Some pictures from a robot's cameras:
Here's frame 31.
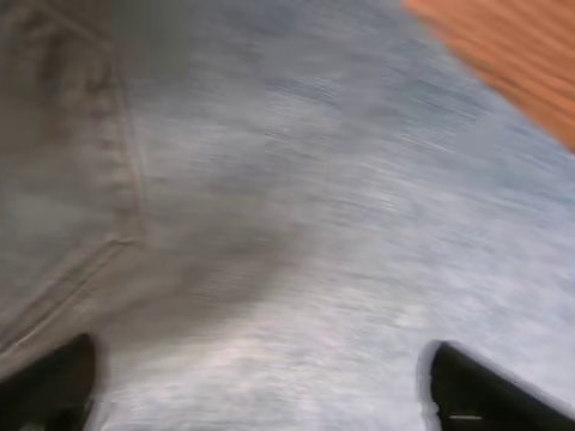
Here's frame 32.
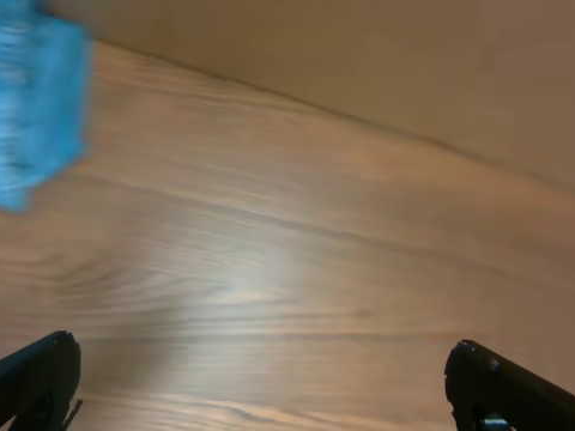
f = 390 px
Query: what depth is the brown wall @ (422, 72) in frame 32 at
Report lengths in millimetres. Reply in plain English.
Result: 428 mm, roughly.
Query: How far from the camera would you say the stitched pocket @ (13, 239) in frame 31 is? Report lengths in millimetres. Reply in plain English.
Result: Somewhere near 127 mm.
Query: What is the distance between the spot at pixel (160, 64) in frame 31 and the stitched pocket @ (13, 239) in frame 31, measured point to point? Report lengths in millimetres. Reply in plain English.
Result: Close to 78 mm.
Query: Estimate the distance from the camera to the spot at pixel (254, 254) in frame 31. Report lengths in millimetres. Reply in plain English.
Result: Around 156 mm.
